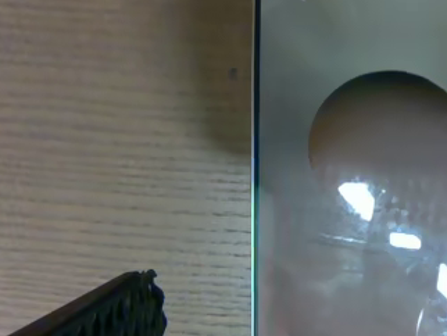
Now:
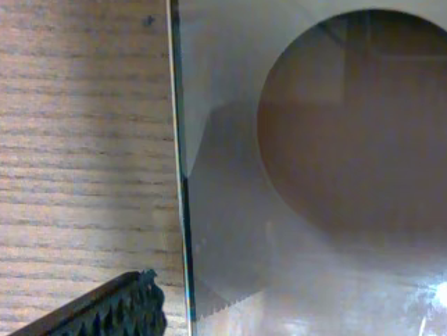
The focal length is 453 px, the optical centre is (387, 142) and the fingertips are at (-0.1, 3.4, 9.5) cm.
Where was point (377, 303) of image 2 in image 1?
[386, 271]
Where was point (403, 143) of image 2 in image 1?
[406, 159]
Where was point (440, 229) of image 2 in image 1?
[431, 218]
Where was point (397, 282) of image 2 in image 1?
[401, 255]
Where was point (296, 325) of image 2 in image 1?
[327, 285]
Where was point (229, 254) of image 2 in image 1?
[283, 233]
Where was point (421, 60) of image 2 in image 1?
[421, 104]
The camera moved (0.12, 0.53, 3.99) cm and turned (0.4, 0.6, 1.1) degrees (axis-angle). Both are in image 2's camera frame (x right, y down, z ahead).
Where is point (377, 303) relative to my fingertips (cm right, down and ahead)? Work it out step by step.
Match in image 1: (386, 271)
Lens distortion: small
Corrected for the turn = (386, 271) rotated by (-0.4, -0.6, -1.1) degrees = (384, 274)
Shift in y = 274 - 303 = -29 px
Pixels from centre = 274 - 142 = 132 px
Depth = (focal length * move down - pixels from centre * move ahead) / shift = (453 * 0.53 - 132 * 3.99) / (-29) = (240.09 - 526.68) / (-29) = -286.59 / (-29) = 9.9 cm
Right of the camera = (x - centre x) * depth / focal length = (377 - 387) * 9.9 / 453 = -0.2 cm
Down from the camera = (y - centre y) * depth / focal length = (303 - 142) * 9.9 / 453 = 3.5 cm
From the fingertips = (right, down, depth) - fingertips = (-0.2, 3.5, 9.9) - (-0.1, 3.4, 9.5) = (-0.1, 0.1, 0.4) cm
Between the fingers? yes
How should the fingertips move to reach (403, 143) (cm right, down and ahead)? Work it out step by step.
Match in image 1: (406, 159)
Lens distortion: small
Corrected for the turn = (406, 159) rotated by (-0.4, -0.6, -1.1) degrees = (402, 162)
Shift in y = 162 - 143 = 19 px
Pixels from centre = 162 - 142 = 20 px
Depth = (focal length * move down - pixels from centre * move ahead) / shift = (453 * 0.53 - 20 * 3.99) / 19 = (240.09 - 79.8) / 19 = 160.29 / 19 = 8.4 cm
Right of the camera = (x - centre x) * depth / focal length = (403 - 387) * 8.4 / 453 = 0.3 cm
Down from the camera = (y - centre y) * depth / focal length = (143 - 142) * 8.4 / 453 = 0.0 cm
From the fingertips = (right, down, depth) - fingertips = (0.3, 0.0, 8.4) - (-0.1, 3.4, 9.5) = (0.4, -3.4, -1.1) cm
Between the fingers? no
